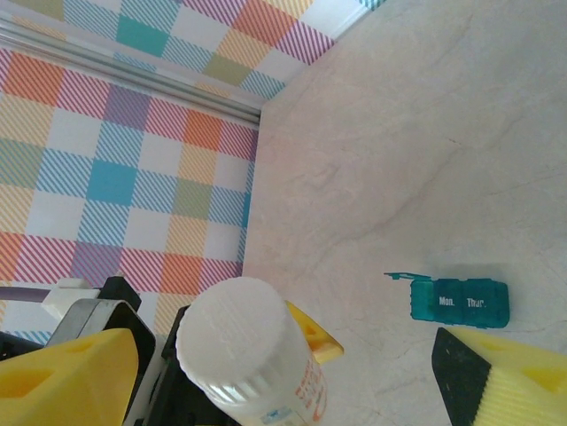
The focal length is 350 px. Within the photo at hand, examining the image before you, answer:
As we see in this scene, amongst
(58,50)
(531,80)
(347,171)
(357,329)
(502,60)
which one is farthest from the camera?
(58,50)

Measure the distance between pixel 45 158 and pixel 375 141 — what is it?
62.9 cm

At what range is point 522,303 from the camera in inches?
11.06

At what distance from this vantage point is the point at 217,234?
0.839 metres

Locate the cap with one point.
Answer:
[240, 341]

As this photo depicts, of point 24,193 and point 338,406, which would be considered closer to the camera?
point 338,406

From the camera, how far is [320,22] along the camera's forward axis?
58.1 cm

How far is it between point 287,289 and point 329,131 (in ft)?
0.906

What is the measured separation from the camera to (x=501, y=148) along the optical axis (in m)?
0.319

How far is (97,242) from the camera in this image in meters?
0.709

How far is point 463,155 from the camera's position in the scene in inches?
13.84

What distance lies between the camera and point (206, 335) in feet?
0.373

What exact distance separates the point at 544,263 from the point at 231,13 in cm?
57.1

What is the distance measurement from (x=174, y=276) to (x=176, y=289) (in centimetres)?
3.0

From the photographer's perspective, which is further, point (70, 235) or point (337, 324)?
point (70, 235)

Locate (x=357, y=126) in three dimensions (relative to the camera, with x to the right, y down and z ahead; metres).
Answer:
(0.115, -0.129, 0.513)

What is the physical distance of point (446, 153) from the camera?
37.1cm

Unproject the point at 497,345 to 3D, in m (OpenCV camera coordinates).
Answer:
(0.049, 0.030, 0.078)
